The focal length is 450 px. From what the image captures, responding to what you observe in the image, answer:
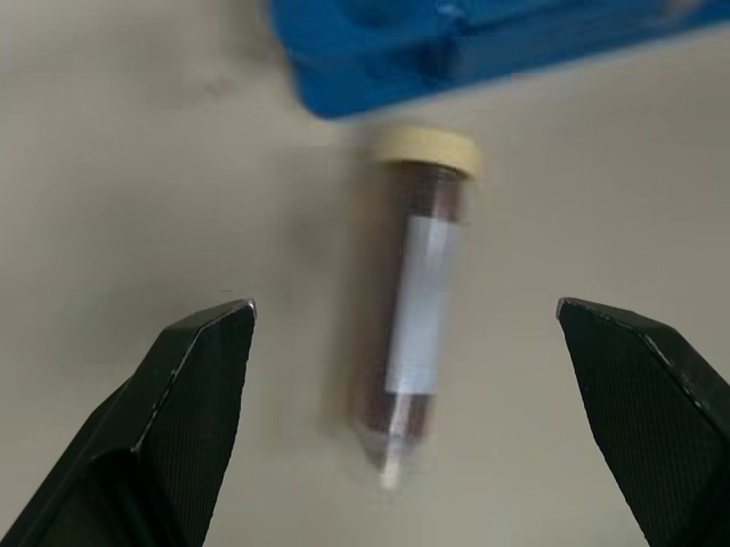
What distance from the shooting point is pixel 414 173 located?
0.154 m

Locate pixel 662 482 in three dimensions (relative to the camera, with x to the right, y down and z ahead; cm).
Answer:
(4.5, 3.1, 6.8)

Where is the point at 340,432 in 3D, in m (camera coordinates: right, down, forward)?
(-0.009, 0.056, 0.162)

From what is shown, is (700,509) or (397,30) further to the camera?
(397,30)

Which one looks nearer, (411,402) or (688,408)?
(688,408)

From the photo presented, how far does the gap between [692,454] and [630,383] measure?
0.051 feet

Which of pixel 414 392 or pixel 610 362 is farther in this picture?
pixel 414 392

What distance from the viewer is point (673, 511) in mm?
65

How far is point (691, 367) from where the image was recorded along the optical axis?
0.066 metres

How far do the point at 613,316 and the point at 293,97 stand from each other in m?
0.145

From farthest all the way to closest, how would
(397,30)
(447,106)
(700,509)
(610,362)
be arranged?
(447,106) → (397,30) → (610,362) → (700,509)

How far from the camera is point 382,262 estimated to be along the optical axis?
16.0cm

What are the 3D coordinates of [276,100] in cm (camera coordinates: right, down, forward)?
(-3.6, -7.0, 18.0)

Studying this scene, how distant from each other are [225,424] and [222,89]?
5.69 inches

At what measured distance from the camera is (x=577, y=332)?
0.308 ft

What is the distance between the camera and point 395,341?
14.7 cm

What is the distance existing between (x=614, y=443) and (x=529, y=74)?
14.5cm

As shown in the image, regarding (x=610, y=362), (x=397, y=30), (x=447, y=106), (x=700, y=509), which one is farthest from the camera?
(x=447, y=106)

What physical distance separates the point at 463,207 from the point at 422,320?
4.9cm

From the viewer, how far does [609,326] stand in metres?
0.081

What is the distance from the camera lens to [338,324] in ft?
0.554

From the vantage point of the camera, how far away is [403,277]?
0.147m
